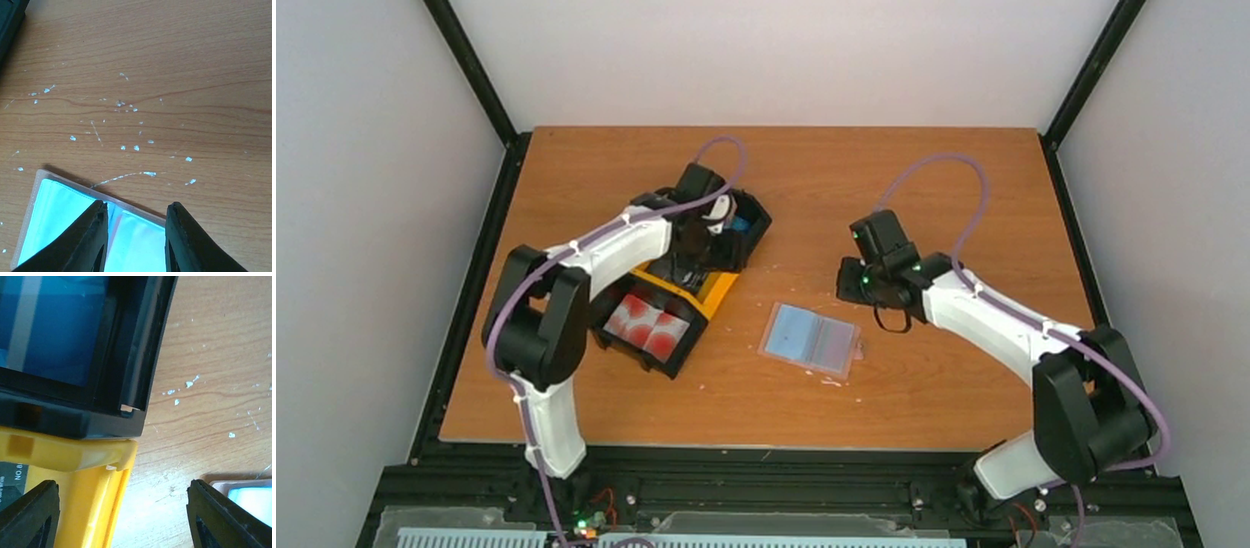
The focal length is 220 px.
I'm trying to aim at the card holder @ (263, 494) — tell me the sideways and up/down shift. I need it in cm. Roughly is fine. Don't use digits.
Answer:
twelve centimetres right, seven centimetres down
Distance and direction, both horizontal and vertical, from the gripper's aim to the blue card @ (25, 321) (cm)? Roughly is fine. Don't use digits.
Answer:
six centimetres left, seven centimetres up
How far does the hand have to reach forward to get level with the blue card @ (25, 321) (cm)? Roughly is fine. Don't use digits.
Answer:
six centimetres
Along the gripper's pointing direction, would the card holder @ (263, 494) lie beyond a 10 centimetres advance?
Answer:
no
